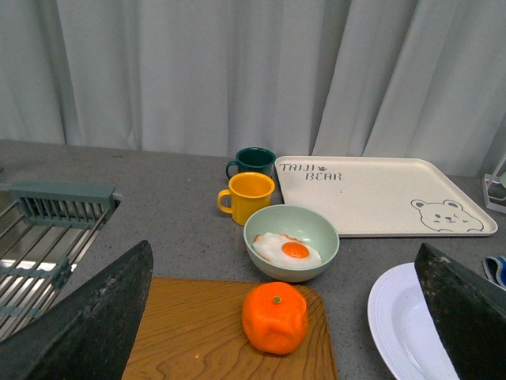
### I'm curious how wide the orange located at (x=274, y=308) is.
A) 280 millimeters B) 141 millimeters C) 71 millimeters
C

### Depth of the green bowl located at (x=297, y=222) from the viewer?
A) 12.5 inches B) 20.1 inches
B

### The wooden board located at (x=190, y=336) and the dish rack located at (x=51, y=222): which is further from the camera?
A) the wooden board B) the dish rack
B

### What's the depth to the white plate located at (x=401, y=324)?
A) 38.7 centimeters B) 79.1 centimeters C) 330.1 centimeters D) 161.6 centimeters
A

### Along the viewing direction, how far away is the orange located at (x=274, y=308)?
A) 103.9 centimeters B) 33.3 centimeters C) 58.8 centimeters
B

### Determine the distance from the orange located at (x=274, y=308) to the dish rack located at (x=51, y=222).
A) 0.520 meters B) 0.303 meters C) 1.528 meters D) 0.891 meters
A

